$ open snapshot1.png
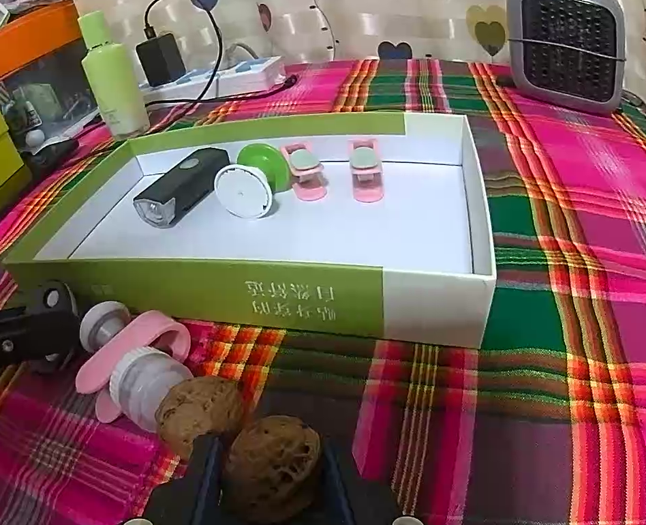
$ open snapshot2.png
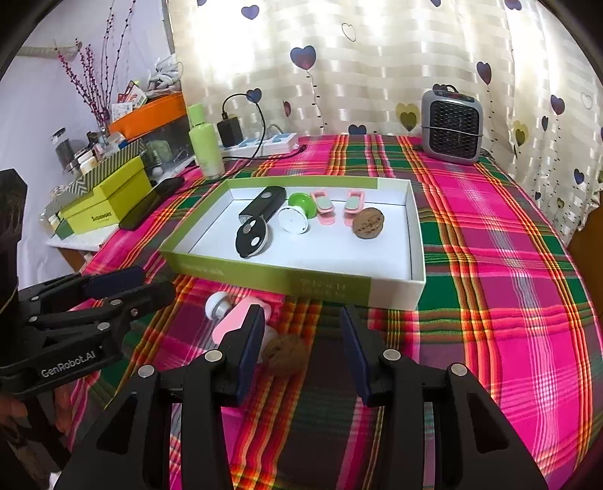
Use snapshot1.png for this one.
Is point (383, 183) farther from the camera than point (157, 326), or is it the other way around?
point (383, 183)
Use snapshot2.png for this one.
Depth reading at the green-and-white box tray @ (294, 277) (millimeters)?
167 mm
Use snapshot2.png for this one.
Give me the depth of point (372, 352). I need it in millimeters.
80 mm
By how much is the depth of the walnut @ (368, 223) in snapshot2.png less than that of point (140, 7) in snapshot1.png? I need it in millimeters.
336 mm
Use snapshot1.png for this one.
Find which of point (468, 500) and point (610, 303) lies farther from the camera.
point (610, 303)
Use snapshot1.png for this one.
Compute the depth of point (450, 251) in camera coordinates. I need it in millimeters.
190 mm
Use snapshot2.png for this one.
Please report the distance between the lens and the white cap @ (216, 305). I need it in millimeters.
165 mm
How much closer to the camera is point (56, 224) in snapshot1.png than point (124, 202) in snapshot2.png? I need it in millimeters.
166 mm
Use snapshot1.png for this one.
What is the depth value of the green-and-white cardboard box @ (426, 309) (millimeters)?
140 mm
